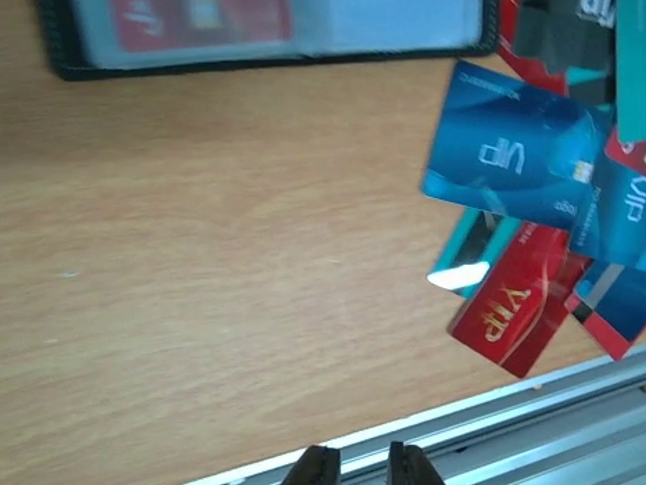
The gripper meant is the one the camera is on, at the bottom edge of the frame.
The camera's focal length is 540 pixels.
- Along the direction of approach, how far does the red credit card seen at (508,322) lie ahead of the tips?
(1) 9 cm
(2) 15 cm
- (2)
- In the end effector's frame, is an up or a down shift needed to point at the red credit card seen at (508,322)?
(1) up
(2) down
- (2)
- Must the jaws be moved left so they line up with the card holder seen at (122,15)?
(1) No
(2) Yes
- (2)
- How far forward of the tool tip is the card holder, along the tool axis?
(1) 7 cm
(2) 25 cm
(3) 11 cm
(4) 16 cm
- (3)
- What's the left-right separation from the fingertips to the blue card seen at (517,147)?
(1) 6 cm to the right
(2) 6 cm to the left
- (1)
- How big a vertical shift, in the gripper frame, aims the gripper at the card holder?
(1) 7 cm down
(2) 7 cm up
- (2)
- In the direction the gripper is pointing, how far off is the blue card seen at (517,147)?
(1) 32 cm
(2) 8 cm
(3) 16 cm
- (3)
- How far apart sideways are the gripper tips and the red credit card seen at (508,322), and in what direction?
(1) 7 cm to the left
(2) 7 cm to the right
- (2)
